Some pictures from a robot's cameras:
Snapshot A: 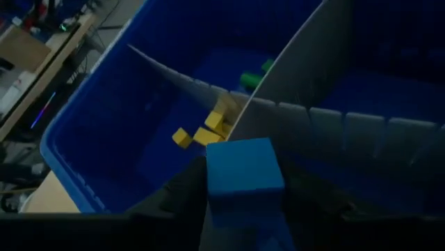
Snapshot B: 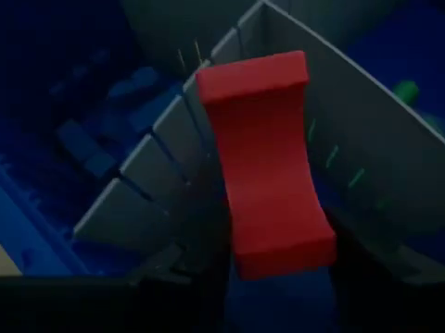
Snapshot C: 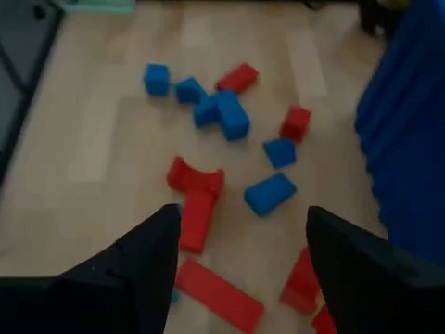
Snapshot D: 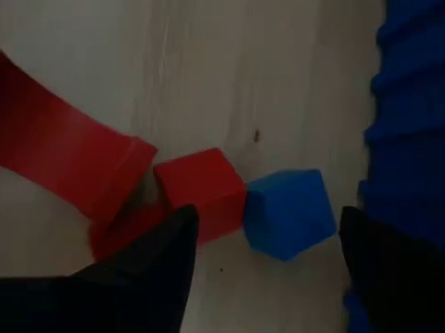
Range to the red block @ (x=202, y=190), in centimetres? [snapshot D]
12.2 cm
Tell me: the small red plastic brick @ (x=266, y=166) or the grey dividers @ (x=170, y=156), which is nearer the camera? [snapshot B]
the small red plastic brick
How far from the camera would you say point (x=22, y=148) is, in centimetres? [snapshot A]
233.0 cm
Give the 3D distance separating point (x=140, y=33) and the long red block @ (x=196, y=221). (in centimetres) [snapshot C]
34.9 cm
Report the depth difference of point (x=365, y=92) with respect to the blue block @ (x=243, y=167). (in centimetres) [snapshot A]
27.7 cm
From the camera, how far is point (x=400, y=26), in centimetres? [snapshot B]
41.5 cm
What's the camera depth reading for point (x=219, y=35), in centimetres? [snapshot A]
55.7 cm
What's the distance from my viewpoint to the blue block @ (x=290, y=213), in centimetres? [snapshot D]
12.2 cm
